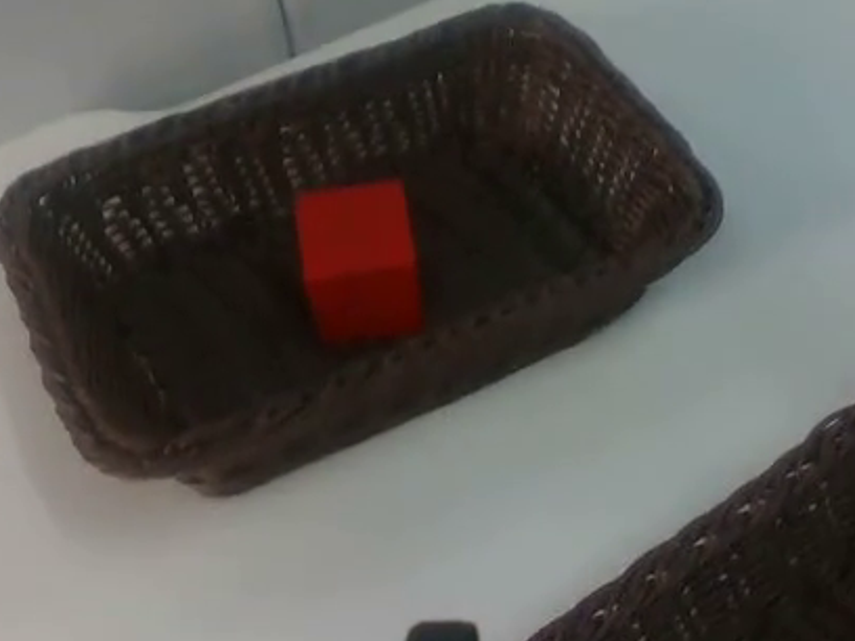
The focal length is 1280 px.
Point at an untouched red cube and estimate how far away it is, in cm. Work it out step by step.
Location: (359, 252)
Edges: (348, 188), (369, 337)
Size in pixels = sqrt((369 - 348)^2 + (337 - 188)^2) = 150 px
Actual size: about 6.8 cm
Distance from the camera = focal length * actual size / size in pixels = 1280 * 6.8 / 150 = 58.0 cm
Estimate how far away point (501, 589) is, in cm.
52.7
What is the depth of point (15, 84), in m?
0.69
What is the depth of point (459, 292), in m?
0.61
